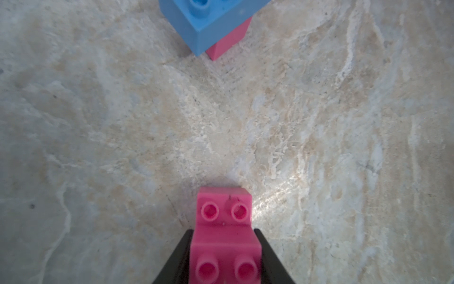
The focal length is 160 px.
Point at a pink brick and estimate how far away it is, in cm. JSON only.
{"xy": [229, 40], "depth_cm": 10.8}
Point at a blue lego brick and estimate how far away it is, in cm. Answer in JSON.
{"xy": [208, 26], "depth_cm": 7.6}
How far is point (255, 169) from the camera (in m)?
0.12
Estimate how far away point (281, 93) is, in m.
0.12
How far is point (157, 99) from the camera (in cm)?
10.7
